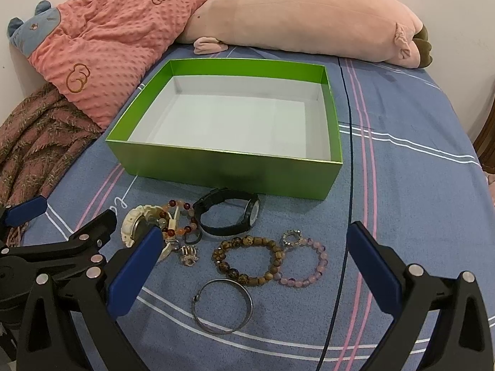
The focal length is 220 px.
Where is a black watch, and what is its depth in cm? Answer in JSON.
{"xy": [218, 196], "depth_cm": 25.5}
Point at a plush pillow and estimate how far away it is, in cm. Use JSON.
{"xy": [308, 12], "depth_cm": 41.2}
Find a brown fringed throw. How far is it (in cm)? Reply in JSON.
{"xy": [67, 129], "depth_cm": 29.1}
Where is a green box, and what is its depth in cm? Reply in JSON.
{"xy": [250, 125], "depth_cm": 33.9}
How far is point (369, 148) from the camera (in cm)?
30.9
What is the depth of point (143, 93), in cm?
28.9
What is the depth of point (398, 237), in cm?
21.9
